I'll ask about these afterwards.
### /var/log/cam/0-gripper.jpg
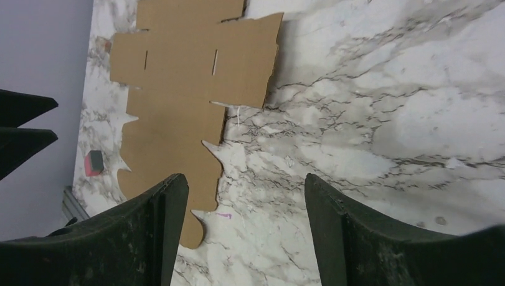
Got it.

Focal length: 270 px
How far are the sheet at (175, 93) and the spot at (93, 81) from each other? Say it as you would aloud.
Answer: Thirty-four centimetres
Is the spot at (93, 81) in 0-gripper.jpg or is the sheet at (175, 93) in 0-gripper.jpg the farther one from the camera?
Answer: The spot at (93, 81) in 0-gripper.jpg
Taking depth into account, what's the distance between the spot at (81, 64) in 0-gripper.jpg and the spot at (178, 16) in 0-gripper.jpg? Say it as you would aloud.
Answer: Forty-four centimetres
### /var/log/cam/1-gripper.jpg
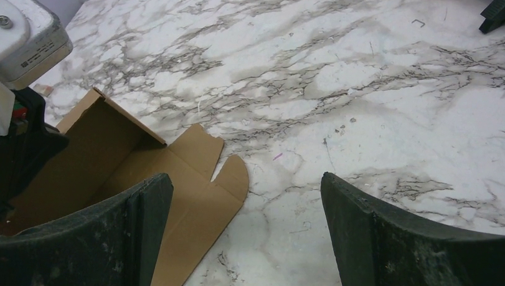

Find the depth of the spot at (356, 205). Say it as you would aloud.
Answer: Ten centimetres
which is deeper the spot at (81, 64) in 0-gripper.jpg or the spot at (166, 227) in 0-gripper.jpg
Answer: The spot at (81, 64) in 0-gripper.jpg
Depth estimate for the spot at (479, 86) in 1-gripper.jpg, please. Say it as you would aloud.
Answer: Twenty-four centimetres
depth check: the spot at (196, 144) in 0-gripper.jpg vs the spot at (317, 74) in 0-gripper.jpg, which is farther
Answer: The spot at (196, 144) in 0-gripper.jpg
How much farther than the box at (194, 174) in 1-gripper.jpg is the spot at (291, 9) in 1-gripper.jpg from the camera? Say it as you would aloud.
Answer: Eight centimetres
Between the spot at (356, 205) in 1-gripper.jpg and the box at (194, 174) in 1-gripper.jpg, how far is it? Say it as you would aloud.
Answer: Twenty-four centimetres
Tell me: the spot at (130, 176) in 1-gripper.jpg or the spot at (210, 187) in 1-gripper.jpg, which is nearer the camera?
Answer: The spot at (210, 187) in 1-gripper.jpg
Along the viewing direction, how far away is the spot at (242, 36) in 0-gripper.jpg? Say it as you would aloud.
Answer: Twenty-nine centimetres
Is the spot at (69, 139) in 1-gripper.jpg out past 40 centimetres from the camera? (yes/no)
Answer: No
